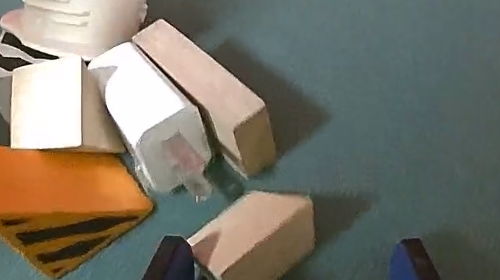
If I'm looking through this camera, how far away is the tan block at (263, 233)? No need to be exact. 11 cm
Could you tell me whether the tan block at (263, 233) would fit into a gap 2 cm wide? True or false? false
